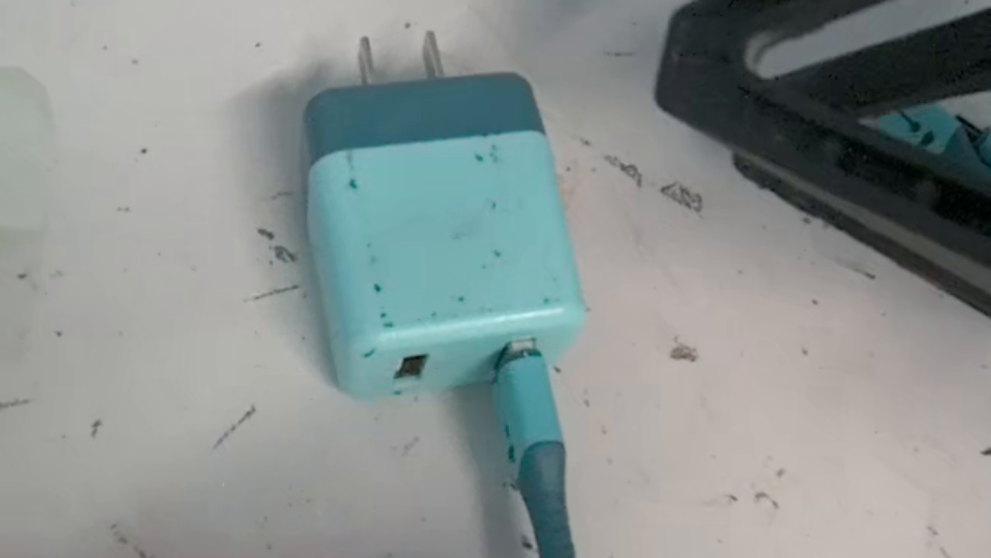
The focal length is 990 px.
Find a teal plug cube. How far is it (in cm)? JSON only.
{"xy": [443, 253], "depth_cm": 15.9}
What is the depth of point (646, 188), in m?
0.200
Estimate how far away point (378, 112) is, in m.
0.167
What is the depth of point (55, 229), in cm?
18.0
